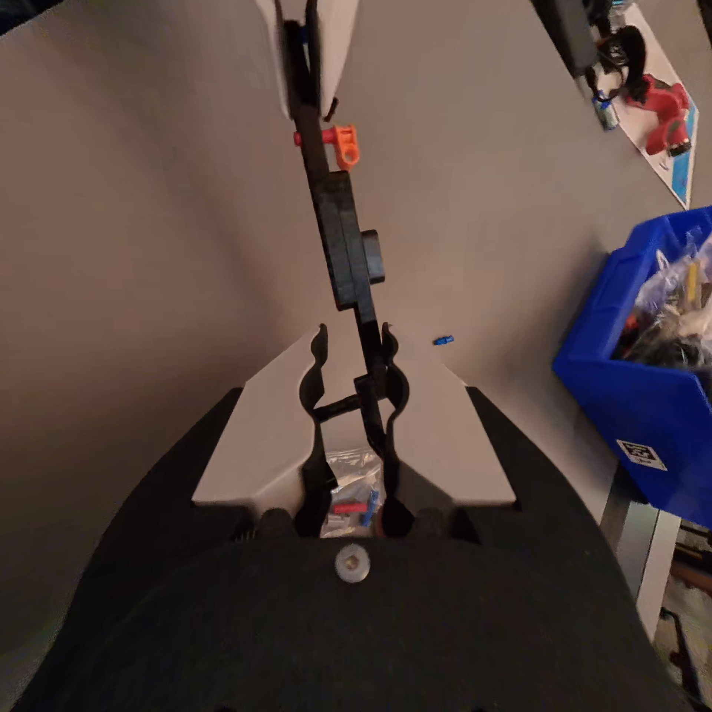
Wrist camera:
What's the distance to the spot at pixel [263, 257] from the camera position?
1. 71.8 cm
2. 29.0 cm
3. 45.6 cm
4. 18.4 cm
4.

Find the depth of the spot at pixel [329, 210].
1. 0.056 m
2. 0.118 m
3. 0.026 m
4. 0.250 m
2.

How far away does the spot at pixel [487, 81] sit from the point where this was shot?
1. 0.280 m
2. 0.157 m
1.

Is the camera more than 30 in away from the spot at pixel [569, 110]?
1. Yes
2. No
2.

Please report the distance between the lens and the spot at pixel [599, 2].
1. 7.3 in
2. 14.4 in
2.

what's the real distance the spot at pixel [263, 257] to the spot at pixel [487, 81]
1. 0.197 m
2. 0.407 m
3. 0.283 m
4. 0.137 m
3.

